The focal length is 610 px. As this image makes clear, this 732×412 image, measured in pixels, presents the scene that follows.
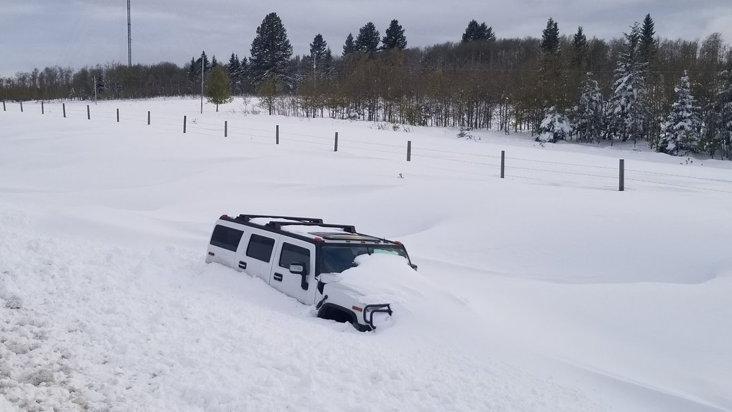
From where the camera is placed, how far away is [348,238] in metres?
9.38

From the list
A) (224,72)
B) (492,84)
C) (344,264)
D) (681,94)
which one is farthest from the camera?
(224,72)

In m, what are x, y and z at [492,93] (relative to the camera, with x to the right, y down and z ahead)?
(12.25, -10.91, 59.43)

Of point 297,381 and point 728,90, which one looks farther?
point 728,90

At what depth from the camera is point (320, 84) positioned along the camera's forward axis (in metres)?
67.2

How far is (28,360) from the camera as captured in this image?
228 inches

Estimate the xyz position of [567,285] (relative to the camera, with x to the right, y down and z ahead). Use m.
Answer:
(3.87, 1.52, 11.71)

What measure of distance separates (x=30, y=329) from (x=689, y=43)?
255ft

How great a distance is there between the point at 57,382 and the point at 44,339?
114cm

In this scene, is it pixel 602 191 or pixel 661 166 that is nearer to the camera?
pixel 602 191

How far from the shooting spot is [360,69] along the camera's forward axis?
225ft

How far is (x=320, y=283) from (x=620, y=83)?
45.7m

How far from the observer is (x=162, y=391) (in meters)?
5.43

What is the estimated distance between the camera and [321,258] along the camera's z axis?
8715 mm

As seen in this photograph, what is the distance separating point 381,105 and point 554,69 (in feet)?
64.8

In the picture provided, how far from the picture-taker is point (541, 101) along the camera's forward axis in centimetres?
5361

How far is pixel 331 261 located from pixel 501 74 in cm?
5785

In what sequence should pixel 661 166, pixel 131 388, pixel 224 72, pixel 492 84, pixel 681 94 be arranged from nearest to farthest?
pixel 131 388
pixel 661 166
pixel 681 94
pixel 492 84
pixel 224 72

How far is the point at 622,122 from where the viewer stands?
48.4 m

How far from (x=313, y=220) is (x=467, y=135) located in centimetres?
3866

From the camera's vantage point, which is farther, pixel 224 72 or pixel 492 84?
pixel 224 72

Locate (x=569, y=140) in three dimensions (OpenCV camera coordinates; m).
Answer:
(17.12, -5.51, 51.41)

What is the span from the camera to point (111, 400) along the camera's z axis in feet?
17.0
